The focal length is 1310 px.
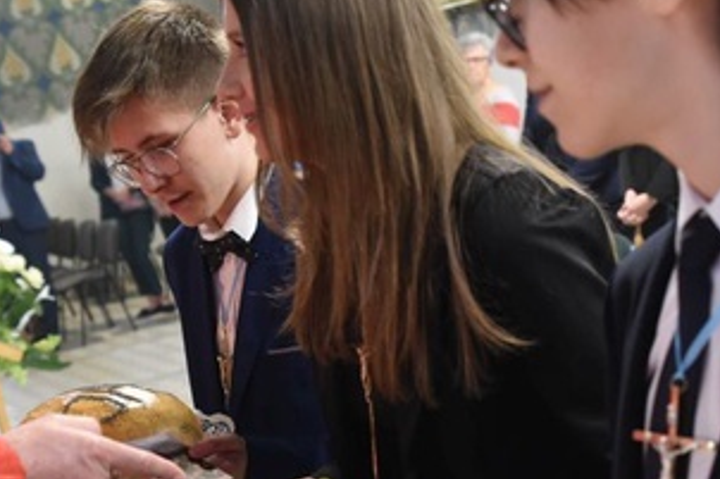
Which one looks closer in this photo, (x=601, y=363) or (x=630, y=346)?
(x=630, y=346)

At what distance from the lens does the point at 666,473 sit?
109 centimetres

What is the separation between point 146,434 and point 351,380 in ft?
1.53

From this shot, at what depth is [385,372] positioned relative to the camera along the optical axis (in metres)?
1.77

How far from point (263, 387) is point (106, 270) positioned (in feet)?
41.4

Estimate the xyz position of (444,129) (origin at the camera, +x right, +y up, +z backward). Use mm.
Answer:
(112, 144, -1769)

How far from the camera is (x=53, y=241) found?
50.5 feet

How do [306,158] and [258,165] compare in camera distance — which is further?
[258,165]

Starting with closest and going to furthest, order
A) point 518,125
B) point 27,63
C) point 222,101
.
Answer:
point 222,101 → point 518,125 → point 27,63

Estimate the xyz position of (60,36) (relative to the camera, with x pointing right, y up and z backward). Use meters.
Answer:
(-3.67, 2.47, -16.26)

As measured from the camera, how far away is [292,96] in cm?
174

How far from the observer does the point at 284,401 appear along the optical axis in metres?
2.34

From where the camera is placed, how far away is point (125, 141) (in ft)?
7.72

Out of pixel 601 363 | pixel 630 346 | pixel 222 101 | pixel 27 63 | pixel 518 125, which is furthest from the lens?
pixel 27 63

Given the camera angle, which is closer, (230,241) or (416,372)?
(416,372)

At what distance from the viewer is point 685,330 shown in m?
1.11

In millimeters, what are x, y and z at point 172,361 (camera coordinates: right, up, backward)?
(-1668, -1085, -11593)

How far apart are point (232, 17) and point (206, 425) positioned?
82 cm

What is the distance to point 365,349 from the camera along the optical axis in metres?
1.79

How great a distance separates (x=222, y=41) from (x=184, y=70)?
0.33 ft

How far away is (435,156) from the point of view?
1.75 meters

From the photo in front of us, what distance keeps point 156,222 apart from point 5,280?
335 inches

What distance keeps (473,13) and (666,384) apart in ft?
30.8
